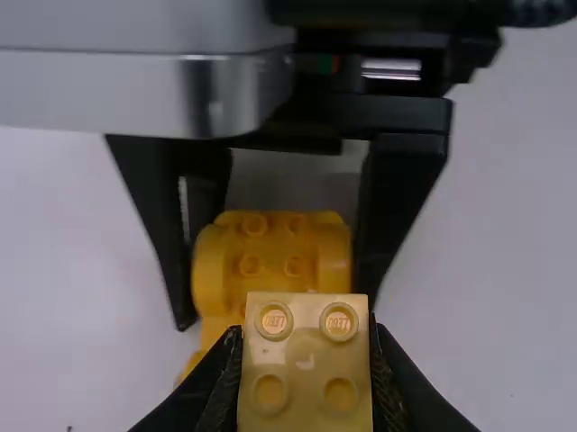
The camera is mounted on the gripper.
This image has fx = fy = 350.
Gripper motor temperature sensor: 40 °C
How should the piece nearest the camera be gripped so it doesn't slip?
Hold it firmly by its two opposite flat sides, keeping the studs clear.
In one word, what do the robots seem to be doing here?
Assembly
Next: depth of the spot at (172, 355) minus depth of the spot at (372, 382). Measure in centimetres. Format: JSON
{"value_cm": 7}
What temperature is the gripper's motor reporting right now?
40 °C
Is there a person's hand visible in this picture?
No, only robot grippers.
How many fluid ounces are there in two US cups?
16 fluid ounces
